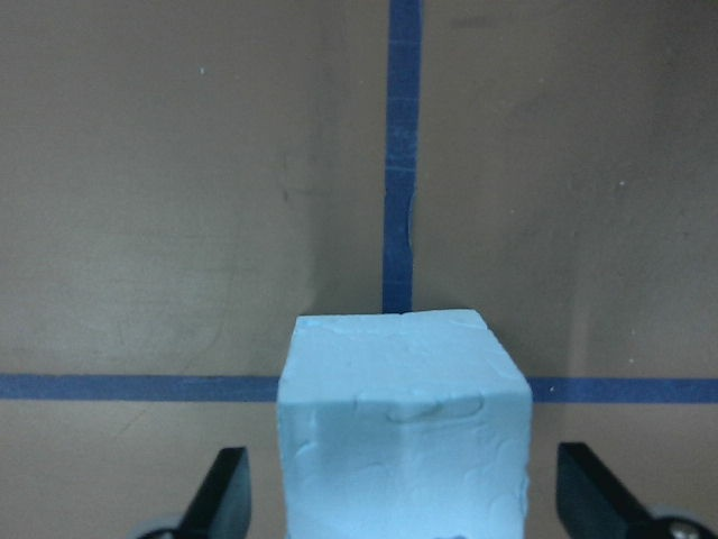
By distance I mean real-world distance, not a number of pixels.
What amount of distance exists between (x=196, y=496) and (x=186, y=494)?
0.285 feet

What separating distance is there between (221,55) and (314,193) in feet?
0.161

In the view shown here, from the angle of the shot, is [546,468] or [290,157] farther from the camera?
[546,468]

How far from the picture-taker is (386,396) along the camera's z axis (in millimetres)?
122

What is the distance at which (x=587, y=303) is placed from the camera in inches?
7.00

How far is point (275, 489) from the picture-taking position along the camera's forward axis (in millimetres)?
196

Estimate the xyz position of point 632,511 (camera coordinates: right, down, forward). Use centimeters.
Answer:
(5.8, 5.2, 11.1)

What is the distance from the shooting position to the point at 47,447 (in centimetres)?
19.0

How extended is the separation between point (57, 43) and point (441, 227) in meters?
0.129

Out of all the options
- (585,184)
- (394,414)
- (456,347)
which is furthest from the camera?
(585,184)

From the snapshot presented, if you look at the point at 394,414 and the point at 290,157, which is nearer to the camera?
the point at 394,414

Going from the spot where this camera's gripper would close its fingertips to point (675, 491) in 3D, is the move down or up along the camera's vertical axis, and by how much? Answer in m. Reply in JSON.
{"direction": "down", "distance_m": 0.027}

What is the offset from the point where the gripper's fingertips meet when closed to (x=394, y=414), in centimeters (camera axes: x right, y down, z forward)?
(-0.4, -2.4, -3.9)

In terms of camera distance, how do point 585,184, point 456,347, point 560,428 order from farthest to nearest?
point 560,428 → point 585,184 → point 456,347

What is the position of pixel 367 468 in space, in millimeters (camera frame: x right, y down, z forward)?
(1, 47, 124)

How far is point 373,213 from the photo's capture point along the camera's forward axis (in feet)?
0.554

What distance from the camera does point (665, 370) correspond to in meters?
0.185

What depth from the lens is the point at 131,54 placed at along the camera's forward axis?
156 mm

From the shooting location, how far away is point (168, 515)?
198mm

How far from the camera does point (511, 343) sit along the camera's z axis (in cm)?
18.1

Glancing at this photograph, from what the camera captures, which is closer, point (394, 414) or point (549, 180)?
point (394, 414)

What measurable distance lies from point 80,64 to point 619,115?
0.165 m

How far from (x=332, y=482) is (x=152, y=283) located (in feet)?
0.302

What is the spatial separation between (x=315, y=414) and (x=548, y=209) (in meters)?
0.101

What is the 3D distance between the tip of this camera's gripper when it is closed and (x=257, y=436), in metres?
0.058

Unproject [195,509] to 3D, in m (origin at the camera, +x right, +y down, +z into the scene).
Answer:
(-0.036, 0.052, 0.114)

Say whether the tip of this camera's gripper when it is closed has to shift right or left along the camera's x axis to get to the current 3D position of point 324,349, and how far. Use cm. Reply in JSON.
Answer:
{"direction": "left", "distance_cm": 2.2}
